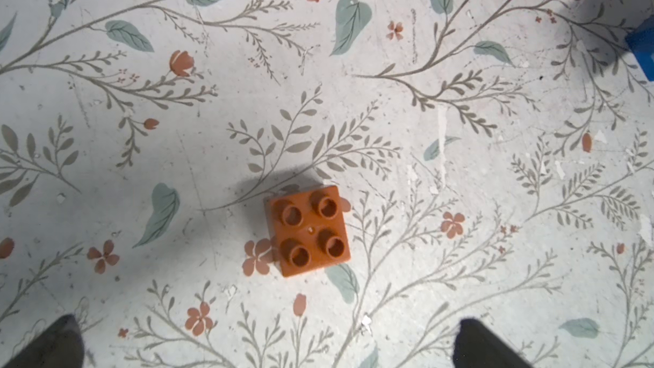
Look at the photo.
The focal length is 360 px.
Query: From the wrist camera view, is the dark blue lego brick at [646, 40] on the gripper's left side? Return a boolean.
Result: False
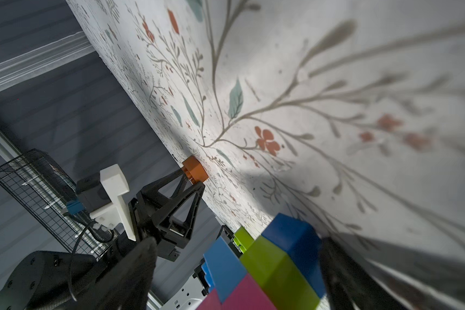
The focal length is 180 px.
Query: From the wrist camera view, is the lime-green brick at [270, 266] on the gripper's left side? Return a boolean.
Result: False
